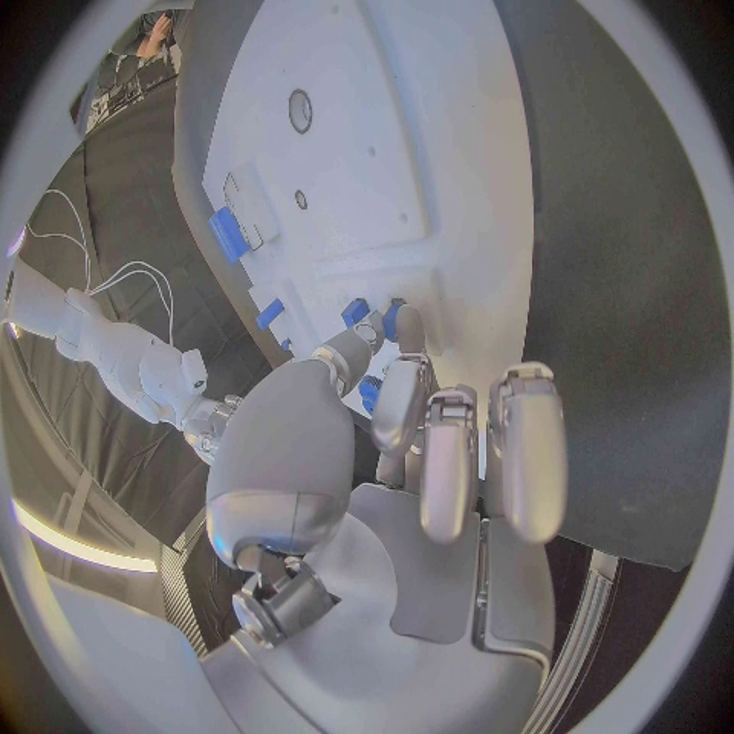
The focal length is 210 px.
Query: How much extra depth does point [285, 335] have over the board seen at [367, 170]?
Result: 23.0 centimeters.
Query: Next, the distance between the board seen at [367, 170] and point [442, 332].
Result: 9.0 centimeters.
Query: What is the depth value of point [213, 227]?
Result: 20.0 centimeters.
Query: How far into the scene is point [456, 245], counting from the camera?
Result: 9.3 centimeters.
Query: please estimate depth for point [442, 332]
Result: 13.0 centimeters.
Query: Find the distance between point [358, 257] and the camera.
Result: 13.9 centimeters.
